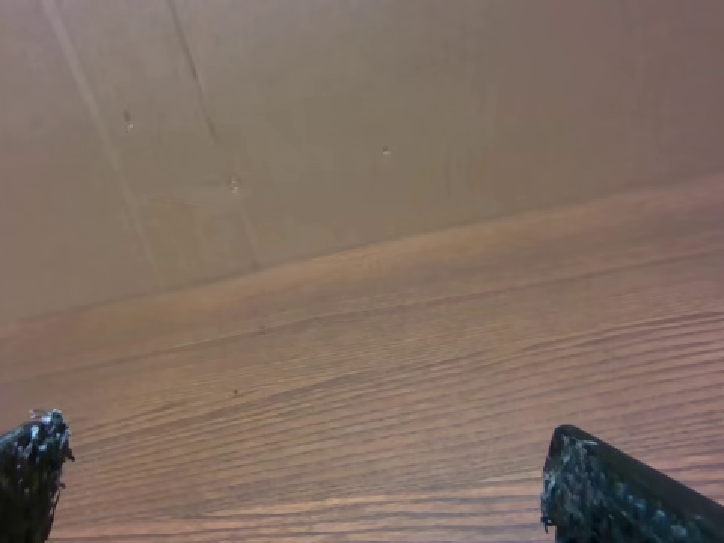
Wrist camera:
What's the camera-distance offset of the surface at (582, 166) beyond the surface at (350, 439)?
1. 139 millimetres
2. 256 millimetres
2
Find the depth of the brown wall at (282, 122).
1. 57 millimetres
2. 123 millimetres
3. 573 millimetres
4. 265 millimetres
3
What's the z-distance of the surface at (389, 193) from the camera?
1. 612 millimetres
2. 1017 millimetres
1
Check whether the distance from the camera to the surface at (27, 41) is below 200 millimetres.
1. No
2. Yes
1
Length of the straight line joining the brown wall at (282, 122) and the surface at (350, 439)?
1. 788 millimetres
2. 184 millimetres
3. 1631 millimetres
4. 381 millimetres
4
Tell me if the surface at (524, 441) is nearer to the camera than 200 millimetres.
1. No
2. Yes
1
